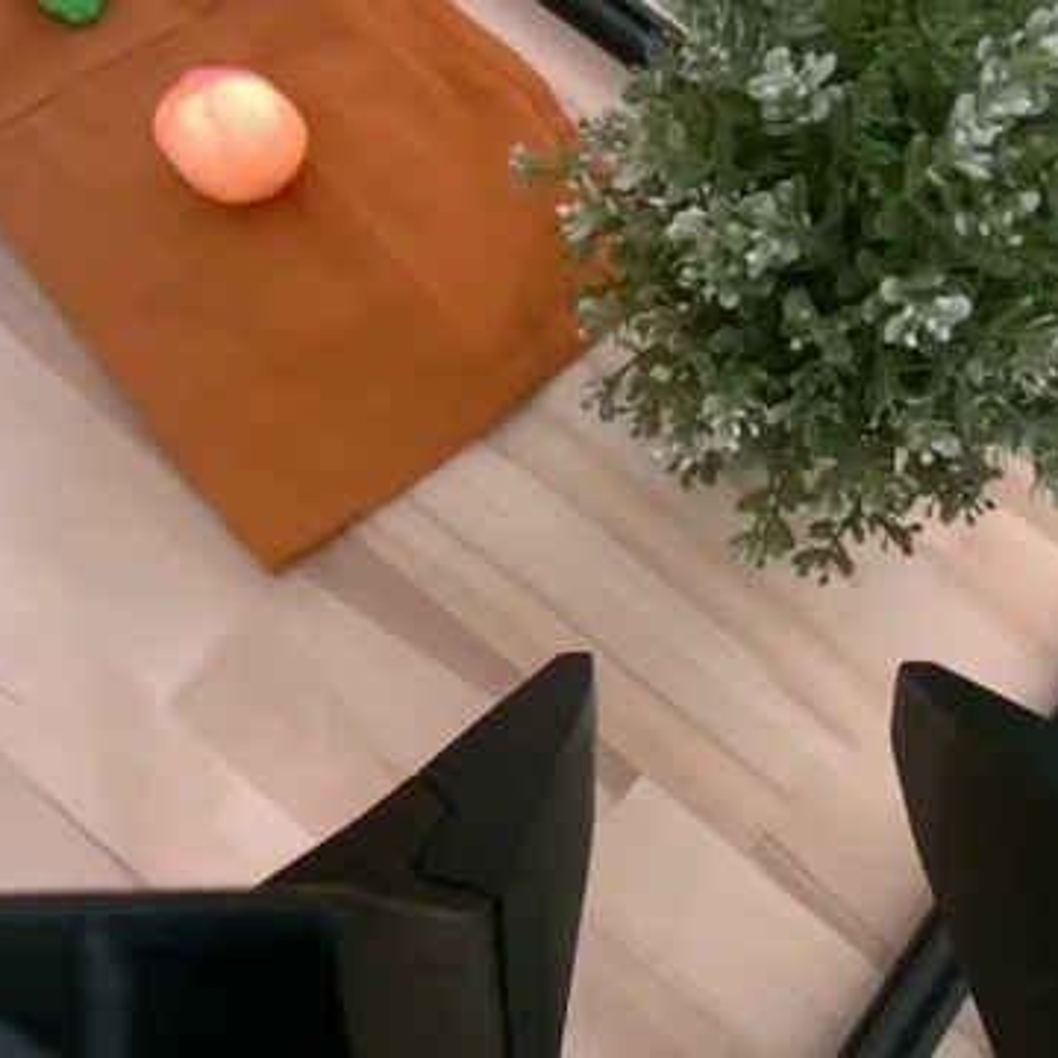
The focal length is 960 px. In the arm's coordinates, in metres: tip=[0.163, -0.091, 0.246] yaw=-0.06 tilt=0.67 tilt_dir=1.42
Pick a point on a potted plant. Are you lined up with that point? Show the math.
Potted plant: at (903, 239)
Where the gripper would land if lowered vertically: (620, 797)
Gap right in the image ≈ 0.059 m
Gap up in the image ≈ 0.125 m
Image right, in the arm's axes = (cos(yaw), sin(yaw)) = (cos(-0.06), sin(-0.06)) = (0.998, -0.060)
Image up, in the arm's axes = (-sin(yaw), cos(yaw)) = (0.060, 0.998)
Move = gap right × image right + gap up × image up = 0.059 × (0.998, -0.060) + 0.125 × (0.060, 0.998) = (0.066, 0.121) m
New position = tip + move = (0.163, -0.091) + (0.066, 0.121) = (0.229, 0.030) m
Length of the move = √(0.066² + 0.121²) = 0.138 m
Lined up (within 0.02 m)? 0.138 ≥ 0.02, so no
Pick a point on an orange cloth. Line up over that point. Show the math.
Orange cloth: at (345, 324)
Where the gripper would land if lowered vertically: (620, 797)
Gap right in the image ≈ -0.116 m
Gap up in the image ≈ 0.186 m
Image right, in the arm's axes = (cos(yaw), sin(yaw)) = (cos(-0.06), sin(-0.06)) = (0.998, -0.060)
Image up, in the arm's axes = (-sin(yaw), cos(yaw)) = (0.060, 0.998)
Move = gap right × image right + gap up × image up = -0.116 × (0.998, -0.060) + 0.186 × (0.060, 0.998) = (-0.105, 0.193) m
New position = tip + move = (0.163, -0.091) + (-0.105, 0.193) = (0.058, 0.102) m
Length of the move = √((-0.105)² + 0.193²) = 0.220 m
Lined up before the move (within 0.02 m)? 0.220 ≥ 0.02, so no
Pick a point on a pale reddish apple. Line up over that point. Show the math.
Pale reddish apple: at (230, 133)
Where the gripper would land if lowered vertically: (620, 797)
Gap right in the image ≈ -0.158 m
Gap up in the image ≈ 0.245 m
Image right, in the arm's axes = (cos(yaw), sin(yaw)) = (cos(-0.06), sin(-0.06)) = (0.998, -0.060)
Image up, in the arm's axes = (-sin(yaw), cos(yaw)) = (0.060, 0.998)
Move = gap right × image right + gap up × image up = -0.158 × (0.998, -0.060) + 0.245 × (0.060, 0.998) = (-0.143, 0.254) m
New position = tip + move = (0.163, -0.091) + (-0.143, 0.254) = (0.020, 0.163) m
Length of the move = √((-0.143)² + 0.254²) = 0.291 m
Lined up before the move (within 0.02 m)? 0.291 ≥ 0.02, so no
